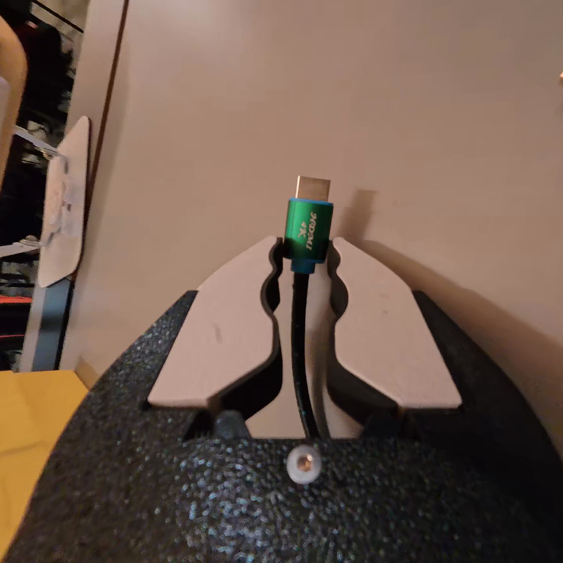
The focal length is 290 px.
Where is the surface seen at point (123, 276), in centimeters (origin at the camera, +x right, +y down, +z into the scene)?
(-15.4, -0.7, 30.5)

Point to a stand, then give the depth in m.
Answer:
(66,203), 0.423 m

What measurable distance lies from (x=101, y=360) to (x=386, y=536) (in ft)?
1.120

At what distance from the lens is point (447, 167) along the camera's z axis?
4.49 inches

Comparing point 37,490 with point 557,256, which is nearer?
point 37,490

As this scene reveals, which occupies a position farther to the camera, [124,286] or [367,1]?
[124,286]

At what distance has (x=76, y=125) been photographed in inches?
17.39

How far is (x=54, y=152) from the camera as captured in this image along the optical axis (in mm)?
437

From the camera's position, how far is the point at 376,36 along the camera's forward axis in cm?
13.9

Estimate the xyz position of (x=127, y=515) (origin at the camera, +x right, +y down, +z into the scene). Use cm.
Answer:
(-2.2, 3.5, 4.8)

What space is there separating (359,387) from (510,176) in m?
0.098

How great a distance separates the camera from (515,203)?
0.322 feet

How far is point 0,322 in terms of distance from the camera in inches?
56.84

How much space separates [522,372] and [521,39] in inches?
4.92

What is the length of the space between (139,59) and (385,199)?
358mm

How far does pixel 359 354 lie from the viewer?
0.238 ft

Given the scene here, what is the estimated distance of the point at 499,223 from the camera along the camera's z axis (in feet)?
0.332

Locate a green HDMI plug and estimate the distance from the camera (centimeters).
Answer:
[307, 227], 12.5 centimeters

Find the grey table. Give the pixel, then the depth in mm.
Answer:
[410,69], 127 mm

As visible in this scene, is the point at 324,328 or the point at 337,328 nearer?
the point at 337,328
